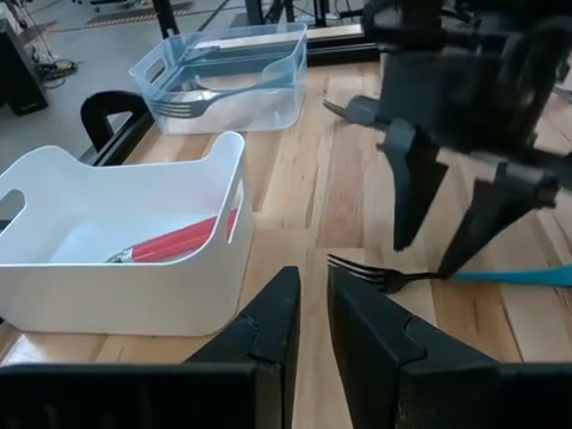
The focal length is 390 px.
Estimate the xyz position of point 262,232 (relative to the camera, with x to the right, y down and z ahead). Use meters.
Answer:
(-0.020, 0.016, 0.329)

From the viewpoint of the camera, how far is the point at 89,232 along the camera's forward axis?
35.7cm

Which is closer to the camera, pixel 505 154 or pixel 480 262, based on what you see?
pixel 505 154

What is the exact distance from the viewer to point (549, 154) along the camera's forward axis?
0.622ft

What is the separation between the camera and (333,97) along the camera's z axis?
50.3 centimetres

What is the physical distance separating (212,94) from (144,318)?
0.297 metres

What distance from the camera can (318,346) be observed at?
243 millimetres

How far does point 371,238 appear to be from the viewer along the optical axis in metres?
0.306

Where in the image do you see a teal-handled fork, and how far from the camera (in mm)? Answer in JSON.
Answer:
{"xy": [471, 277], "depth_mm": 264}

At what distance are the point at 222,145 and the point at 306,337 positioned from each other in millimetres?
159

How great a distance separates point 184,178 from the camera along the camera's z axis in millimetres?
328

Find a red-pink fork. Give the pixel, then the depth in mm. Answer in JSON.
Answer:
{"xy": [174, 240], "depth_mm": 322}

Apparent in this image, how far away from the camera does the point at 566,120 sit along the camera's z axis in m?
0.388

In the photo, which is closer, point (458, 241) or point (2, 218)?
point (458, 241)

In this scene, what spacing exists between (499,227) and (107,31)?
5.174 meters

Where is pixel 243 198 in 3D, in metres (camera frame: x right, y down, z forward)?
(-0.031, -0.012, 0.286)

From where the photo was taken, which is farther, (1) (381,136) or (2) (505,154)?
(1) (381,136)

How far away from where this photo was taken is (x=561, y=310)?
9.37 inches

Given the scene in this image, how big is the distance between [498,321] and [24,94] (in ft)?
11.991
